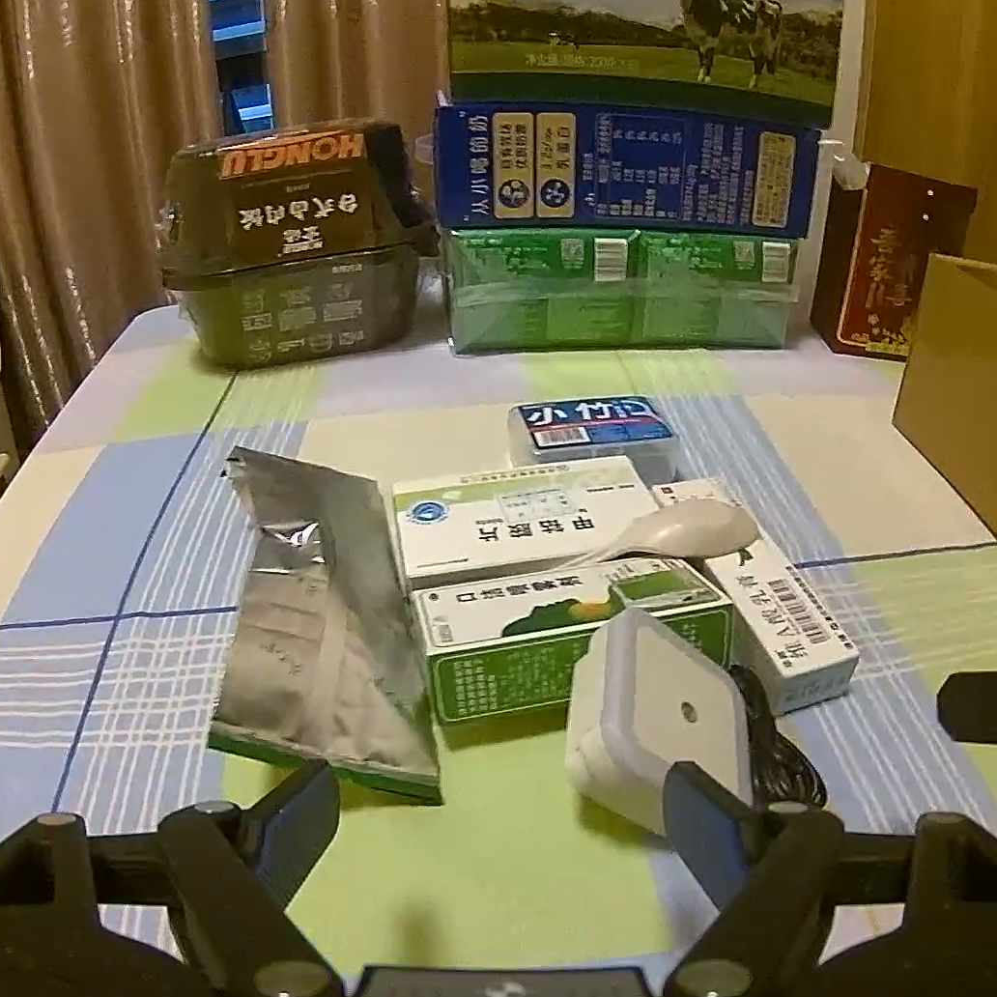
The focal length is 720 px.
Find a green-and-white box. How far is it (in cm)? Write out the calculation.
Location: (504, 522)
Edges: (398, 537), (653, 501)
Size in pixels = √((653 - 398)² + (537 - 501)²) = 258 px
Real size ≈ 11.8 cm
Depth = focal length · real size / size in pixels = 720 · 11.8 / 258 = 32.9 cm
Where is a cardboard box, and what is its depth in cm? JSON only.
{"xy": [891, 225], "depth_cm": 43.4}
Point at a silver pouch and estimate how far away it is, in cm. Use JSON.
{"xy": [322, 678], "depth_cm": 23.5}
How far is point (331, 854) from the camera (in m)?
0.225
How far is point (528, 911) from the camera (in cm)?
21.0
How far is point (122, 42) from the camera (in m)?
0.923
